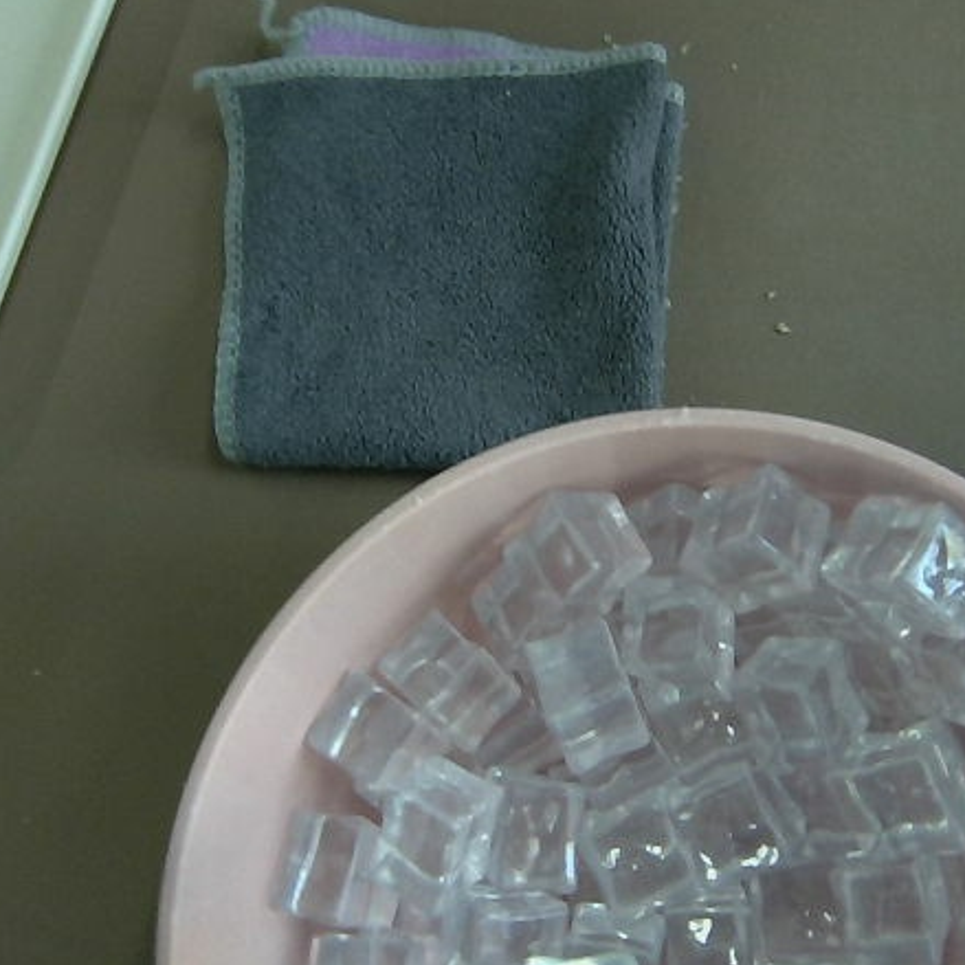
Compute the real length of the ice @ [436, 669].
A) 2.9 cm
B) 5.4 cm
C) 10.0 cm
A

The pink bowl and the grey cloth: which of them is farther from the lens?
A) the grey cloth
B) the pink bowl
A

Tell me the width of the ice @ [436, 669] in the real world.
2.0 cm

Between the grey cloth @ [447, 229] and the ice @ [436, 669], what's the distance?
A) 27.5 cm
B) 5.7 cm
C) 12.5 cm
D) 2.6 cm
C

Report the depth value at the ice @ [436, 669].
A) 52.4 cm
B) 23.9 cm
B

